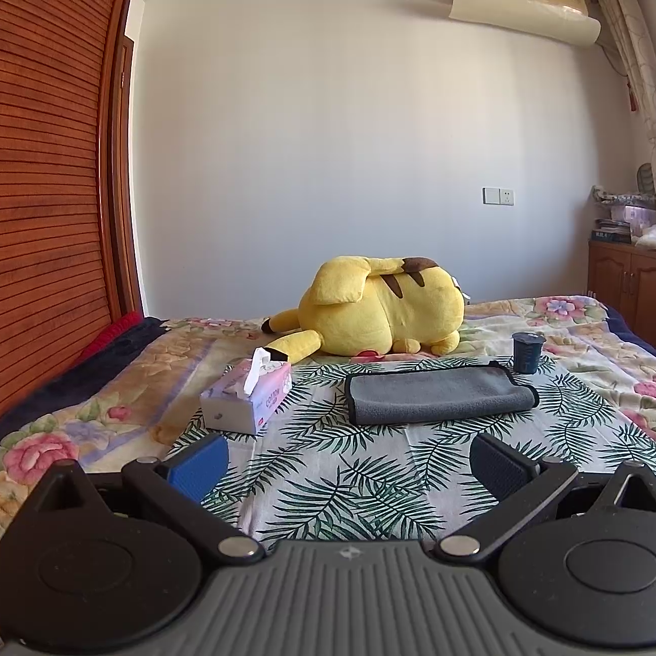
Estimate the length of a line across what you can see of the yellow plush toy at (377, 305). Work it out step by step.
Physical size ≈ 45.2 cm
Opposite edges: (284, 311), (464, 301)
Size in pixels = sqrt((464 - 284)^2 + (311 - 301)^2) = 180 px
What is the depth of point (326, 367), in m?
0.730
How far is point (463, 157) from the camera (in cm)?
163.4
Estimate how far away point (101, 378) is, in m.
0.629
